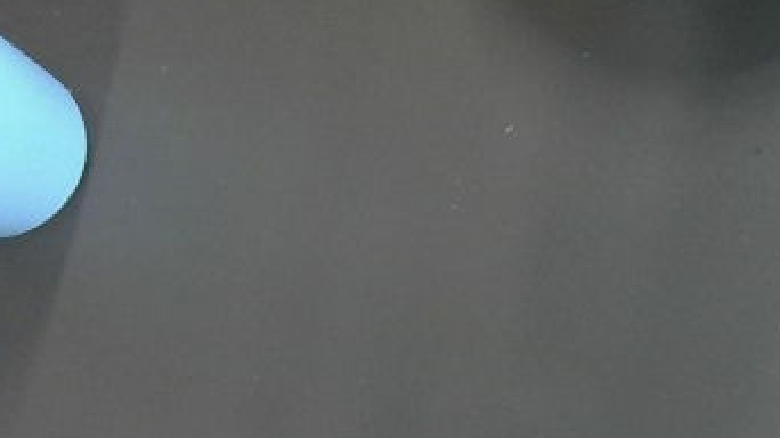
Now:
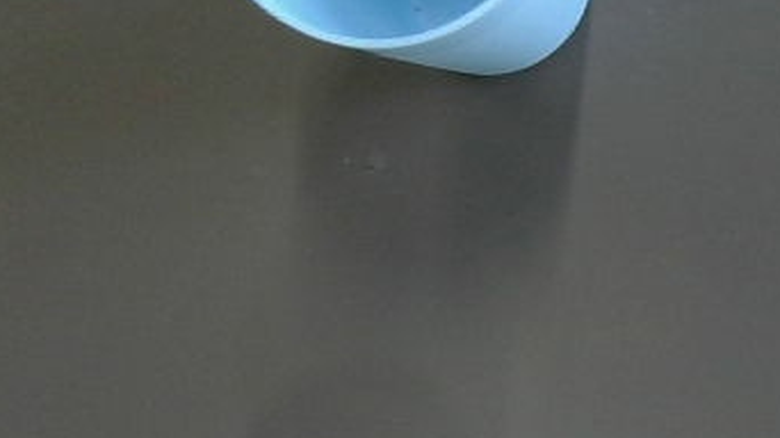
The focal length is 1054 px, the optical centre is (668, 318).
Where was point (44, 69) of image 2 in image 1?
out of view
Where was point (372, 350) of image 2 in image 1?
out of view
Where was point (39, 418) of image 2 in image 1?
out of view
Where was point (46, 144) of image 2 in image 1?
out of view
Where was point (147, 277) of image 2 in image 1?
out of view
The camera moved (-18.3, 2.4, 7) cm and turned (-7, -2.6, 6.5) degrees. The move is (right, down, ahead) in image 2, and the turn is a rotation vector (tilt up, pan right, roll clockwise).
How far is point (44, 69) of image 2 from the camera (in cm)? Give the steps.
Same point in image 1: out of view, so can't triangulate
Estimated depth ≈ 28.8 cm
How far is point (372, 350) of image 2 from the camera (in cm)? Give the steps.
Same point in image 1: out of view, so can't triangulate
Estimated depth ≈ 28.4 cm
